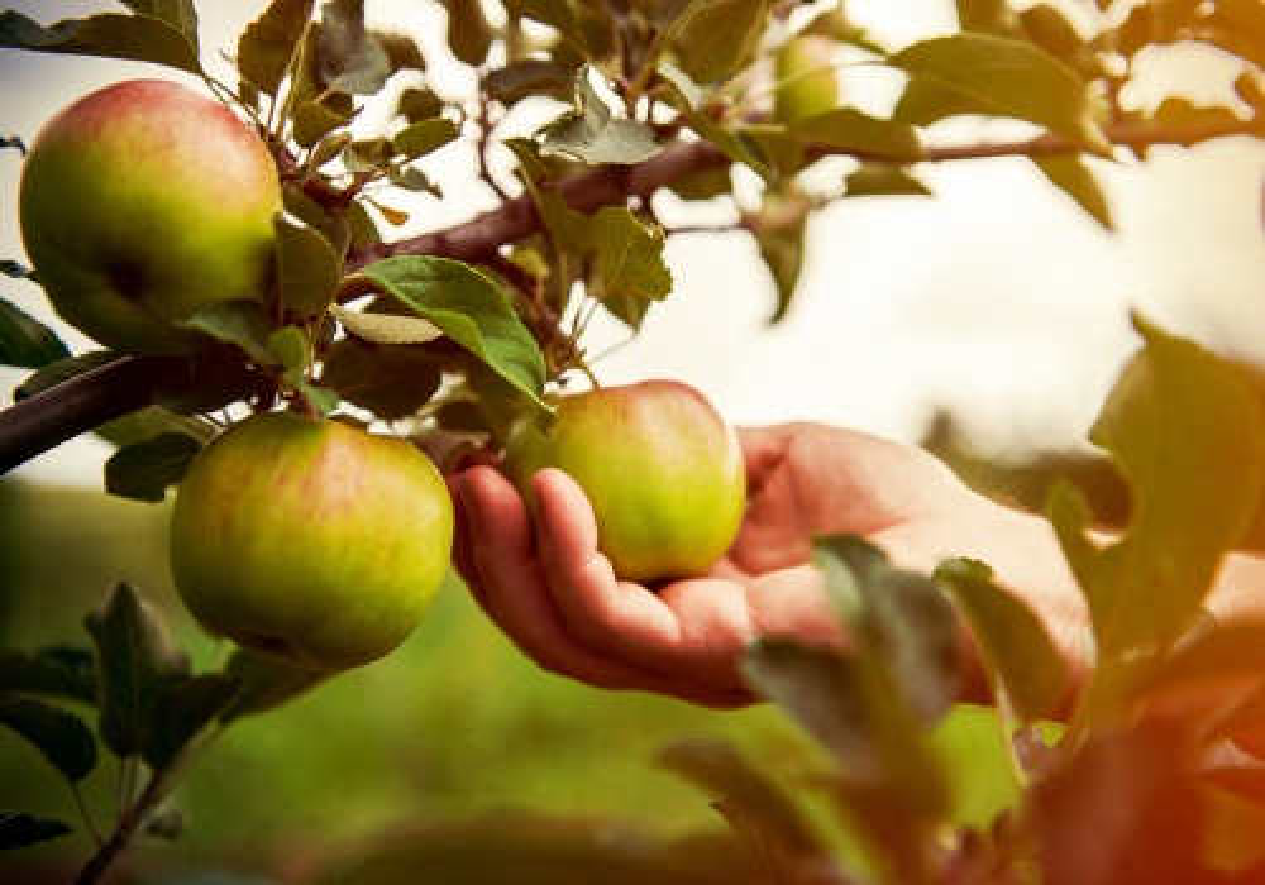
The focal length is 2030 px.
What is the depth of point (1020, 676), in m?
0.41
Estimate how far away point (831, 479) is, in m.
0.81
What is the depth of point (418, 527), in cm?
58.3
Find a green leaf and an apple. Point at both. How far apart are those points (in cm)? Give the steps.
Green leaf: pixel (998, 87), depth ≈ 63.1 cm
Apple: pixel (309, 539), depth ≈ 56.5 cm
Gap in the image plane ≈ 24.5 cm
Depth gap = 63.1 - 56.5 = 6.6 cm
Total distance = sqrt(gap in the image plane^2 + depth gap^2) = sqrt(24.5^2 + 6.6^2) = 25.4 cm
